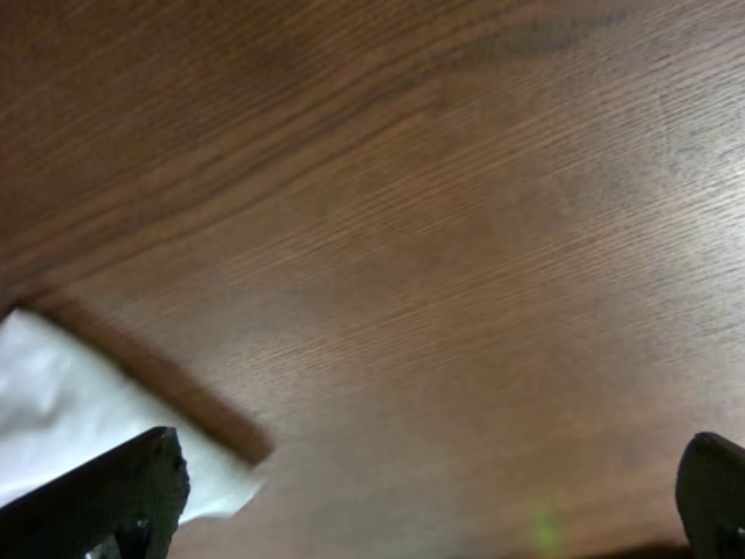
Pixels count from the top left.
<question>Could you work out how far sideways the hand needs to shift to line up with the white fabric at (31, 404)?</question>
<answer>Left: 8.3 in.</answer>
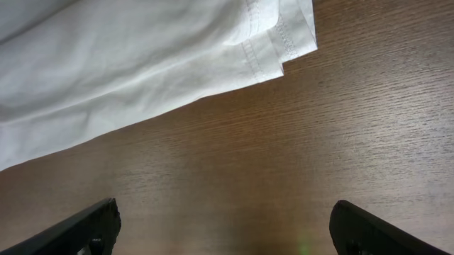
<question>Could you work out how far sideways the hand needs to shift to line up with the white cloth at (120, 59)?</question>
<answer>Left: 3.6 in.</answer>
